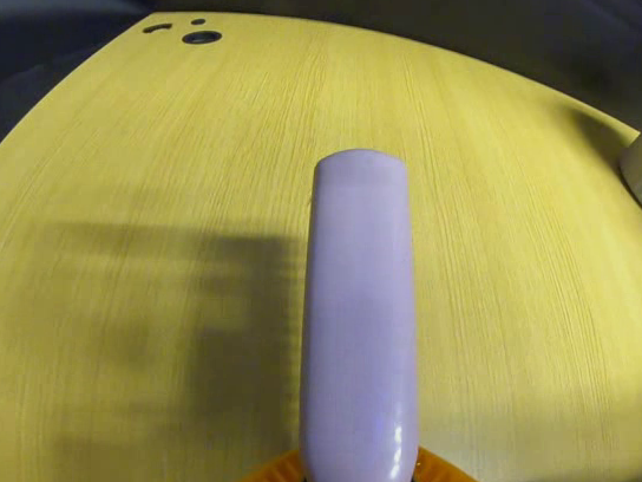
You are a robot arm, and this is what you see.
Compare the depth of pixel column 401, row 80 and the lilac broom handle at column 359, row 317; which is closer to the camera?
The lilac broom handle at column 359, row 317.
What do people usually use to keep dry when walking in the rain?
an umbrella or raincoat
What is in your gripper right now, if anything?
a smooth lilac handle-like object
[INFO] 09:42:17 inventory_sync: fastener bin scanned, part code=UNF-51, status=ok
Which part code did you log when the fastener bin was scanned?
UNF-51
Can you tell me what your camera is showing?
A smooth, rounded lilac object stands out in front of a yellowish wood-grain surface with shadows on it and a dark background beyond.
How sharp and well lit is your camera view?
a bit soft, with uneven lighting
